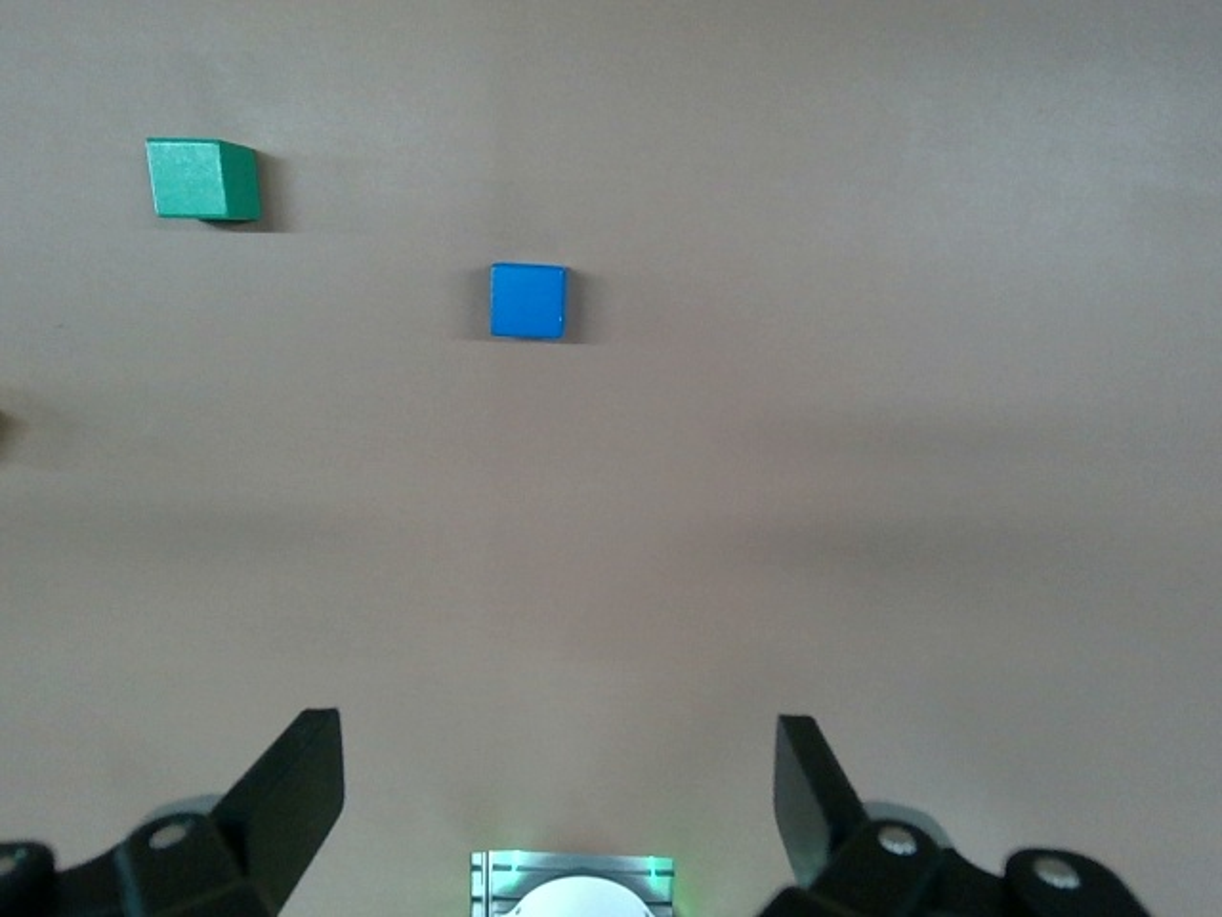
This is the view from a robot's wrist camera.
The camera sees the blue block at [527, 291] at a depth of 20.2 inches.
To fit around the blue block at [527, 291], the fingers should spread 2.0 inches.
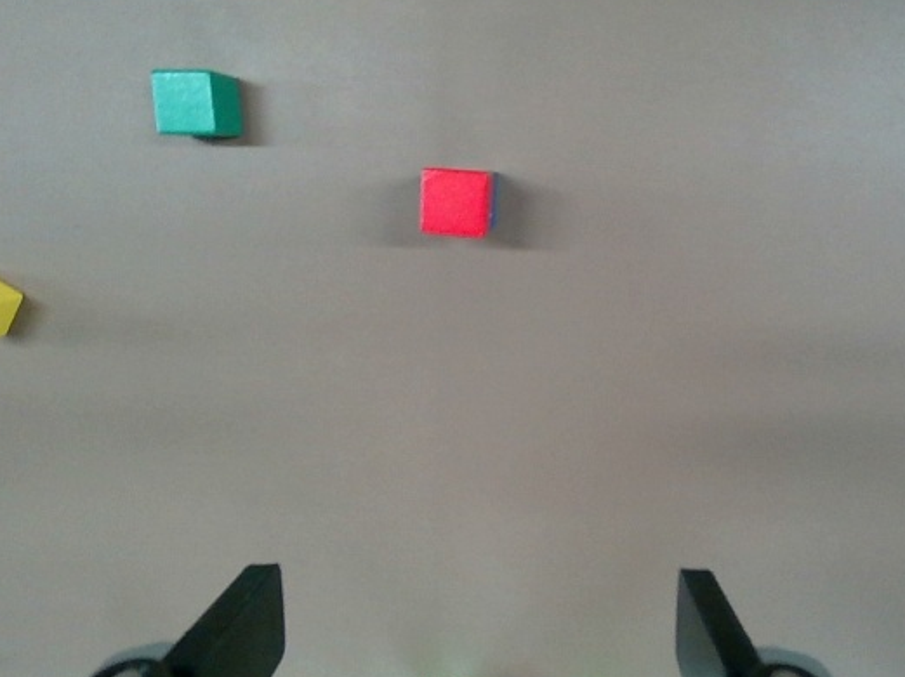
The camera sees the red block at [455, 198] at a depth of 20.7 inches.
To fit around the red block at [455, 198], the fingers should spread 2.3 inches.
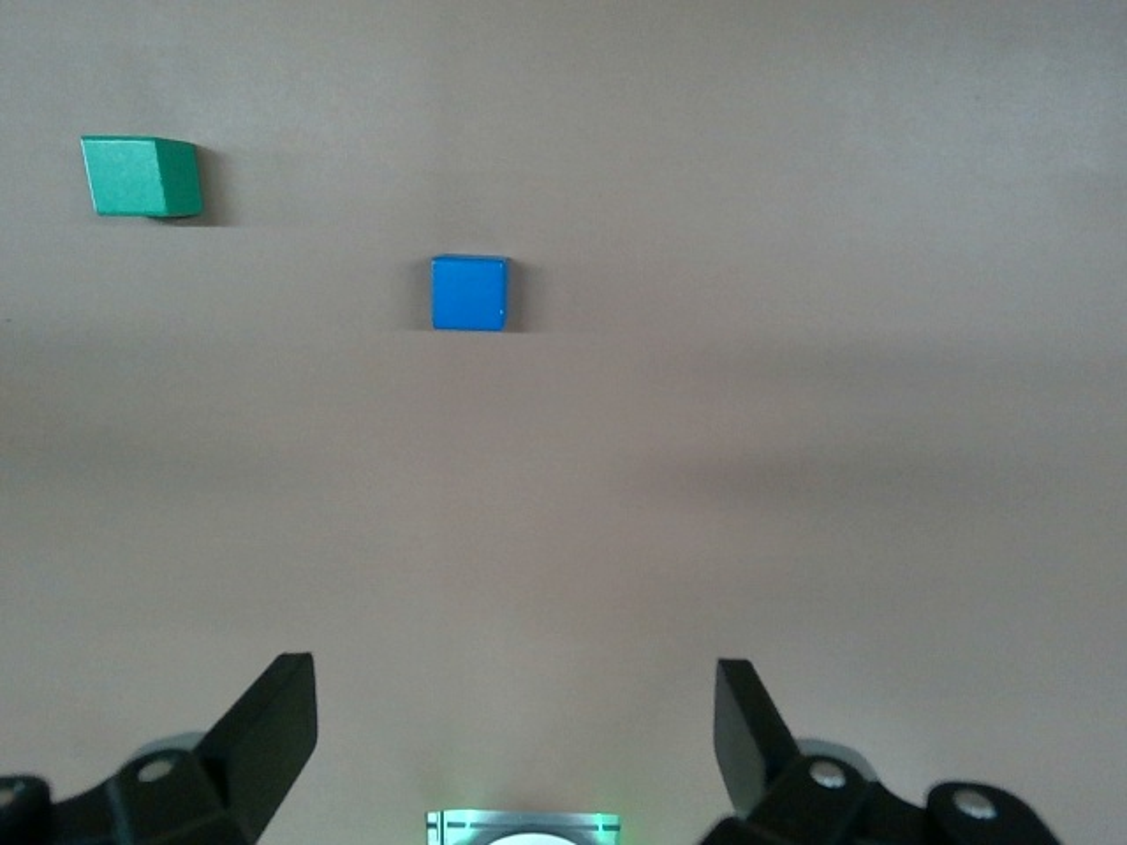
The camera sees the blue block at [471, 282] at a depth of 18.8 inches.
